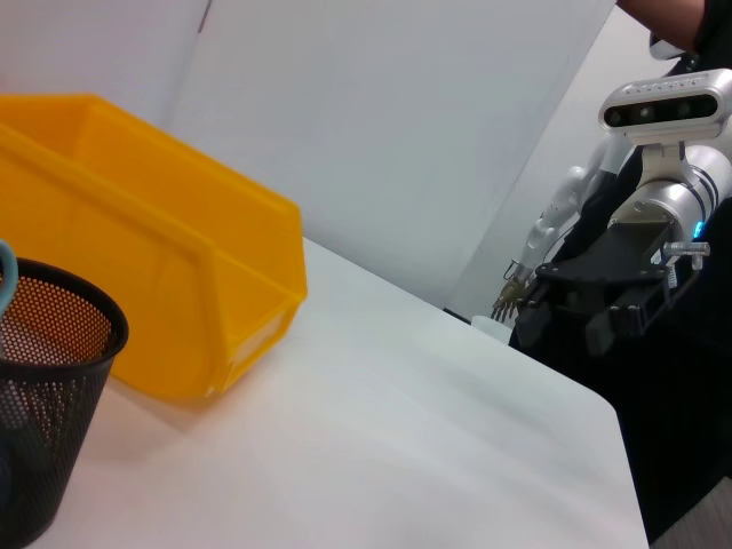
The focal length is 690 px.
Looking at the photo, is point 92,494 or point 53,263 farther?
point 53,263

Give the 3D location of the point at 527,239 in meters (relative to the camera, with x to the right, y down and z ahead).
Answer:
(0.590, -0.132, 2.431)

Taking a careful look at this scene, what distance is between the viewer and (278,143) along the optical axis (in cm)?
81.8

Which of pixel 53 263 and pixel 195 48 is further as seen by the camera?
pixel 195 48

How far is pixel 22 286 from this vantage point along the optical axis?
1.046 feet

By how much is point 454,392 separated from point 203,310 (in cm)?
30.4

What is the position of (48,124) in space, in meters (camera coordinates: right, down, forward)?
(-0.216, -0.107, 0.490)

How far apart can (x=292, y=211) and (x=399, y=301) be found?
0.292 meters

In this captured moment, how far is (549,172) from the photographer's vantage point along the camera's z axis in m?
2.585

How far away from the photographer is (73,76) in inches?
23.87

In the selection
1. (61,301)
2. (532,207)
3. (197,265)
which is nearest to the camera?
(61,301)

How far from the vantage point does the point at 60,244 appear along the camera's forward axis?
412mm

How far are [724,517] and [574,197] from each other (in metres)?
1.291

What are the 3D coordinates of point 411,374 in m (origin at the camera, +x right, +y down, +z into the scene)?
(0.047, 0.087, 0.625)

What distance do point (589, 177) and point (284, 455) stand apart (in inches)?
78.76

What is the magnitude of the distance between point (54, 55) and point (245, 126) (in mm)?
277

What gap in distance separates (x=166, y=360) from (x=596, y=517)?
0.354m

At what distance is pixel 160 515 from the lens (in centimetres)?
35.8

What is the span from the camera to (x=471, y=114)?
0.771m

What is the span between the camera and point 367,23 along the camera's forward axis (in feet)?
2.489

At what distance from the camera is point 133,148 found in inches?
20.61

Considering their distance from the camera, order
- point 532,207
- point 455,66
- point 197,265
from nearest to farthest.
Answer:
point 197,265
point 455,66
point 532,207
